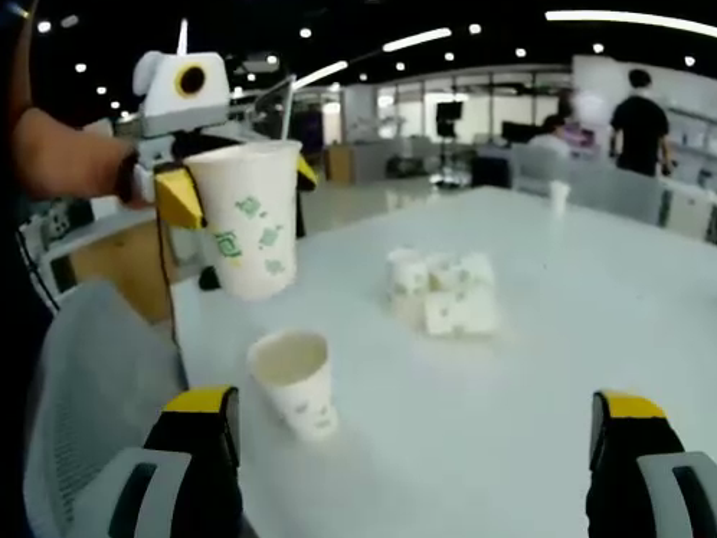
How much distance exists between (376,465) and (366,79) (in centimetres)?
680.3

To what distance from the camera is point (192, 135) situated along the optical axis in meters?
0.21

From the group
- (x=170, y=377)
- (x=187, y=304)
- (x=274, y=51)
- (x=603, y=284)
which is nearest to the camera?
(x=170, y=377)

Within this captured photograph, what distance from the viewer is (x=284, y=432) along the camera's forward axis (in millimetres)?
259

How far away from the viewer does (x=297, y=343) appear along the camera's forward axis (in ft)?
0.85

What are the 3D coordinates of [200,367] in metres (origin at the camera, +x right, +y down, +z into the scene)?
(-0.211, 0.127, 0.348)

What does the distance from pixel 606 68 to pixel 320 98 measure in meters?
5.40

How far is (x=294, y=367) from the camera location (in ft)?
0.86

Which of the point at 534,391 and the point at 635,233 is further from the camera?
the point at 635,233

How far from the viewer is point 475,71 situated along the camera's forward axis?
4857mm

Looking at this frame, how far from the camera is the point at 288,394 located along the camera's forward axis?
21.8 cm

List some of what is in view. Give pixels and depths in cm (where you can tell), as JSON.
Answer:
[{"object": "grey mesh chair", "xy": [88, 384]}, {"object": "white table", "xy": [542, 384], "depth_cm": 26.3}]

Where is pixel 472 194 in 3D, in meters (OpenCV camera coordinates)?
(0.418, -0.276, 1.051)

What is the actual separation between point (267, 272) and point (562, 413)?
0.28 meters

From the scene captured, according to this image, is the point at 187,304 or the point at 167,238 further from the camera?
the point at 167,238

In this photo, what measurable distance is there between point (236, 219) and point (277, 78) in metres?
6.74

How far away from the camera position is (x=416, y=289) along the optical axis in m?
0.39

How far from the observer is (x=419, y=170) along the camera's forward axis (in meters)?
5.84
